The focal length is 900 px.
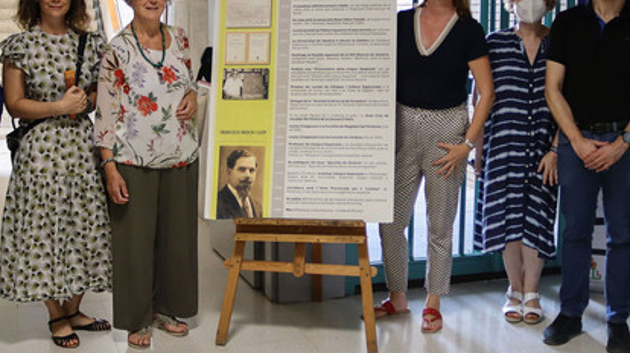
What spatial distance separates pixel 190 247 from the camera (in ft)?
11.9

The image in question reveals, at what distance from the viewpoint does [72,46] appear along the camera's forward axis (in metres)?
3.34

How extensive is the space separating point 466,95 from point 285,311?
1269 mm

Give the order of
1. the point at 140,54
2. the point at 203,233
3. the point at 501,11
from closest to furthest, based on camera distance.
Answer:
1. the point at 140,54
2. the point at 501,11
3. the point at 203,233

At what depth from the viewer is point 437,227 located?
146 inches

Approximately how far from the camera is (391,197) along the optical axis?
3435mm

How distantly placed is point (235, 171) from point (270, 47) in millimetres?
504

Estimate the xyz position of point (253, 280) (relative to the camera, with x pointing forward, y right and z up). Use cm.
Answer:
(447, -31, -52)

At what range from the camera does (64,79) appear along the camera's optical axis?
332 centimetres

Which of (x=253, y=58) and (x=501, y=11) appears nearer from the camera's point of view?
(x=253, y=58)

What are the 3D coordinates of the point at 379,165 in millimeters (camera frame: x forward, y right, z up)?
(3445, 249, 44)

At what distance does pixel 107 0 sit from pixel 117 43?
6732mm

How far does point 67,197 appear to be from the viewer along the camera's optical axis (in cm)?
339

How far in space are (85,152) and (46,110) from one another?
0.22 m

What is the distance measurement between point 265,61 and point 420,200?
3.53m

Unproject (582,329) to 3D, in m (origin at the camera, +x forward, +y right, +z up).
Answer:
(3.75, 1.12, -0.64)

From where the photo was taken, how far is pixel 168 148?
3.41m

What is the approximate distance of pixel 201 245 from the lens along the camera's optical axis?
17.8 feet

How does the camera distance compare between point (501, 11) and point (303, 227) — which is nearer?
point (303, 227)

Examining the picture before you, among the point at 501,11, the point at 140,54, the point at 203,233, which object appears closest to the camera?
the point at 140,54

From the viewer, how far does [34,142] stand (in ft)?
10.9

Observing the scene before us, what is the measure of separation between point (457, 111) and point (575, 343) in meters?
1.05
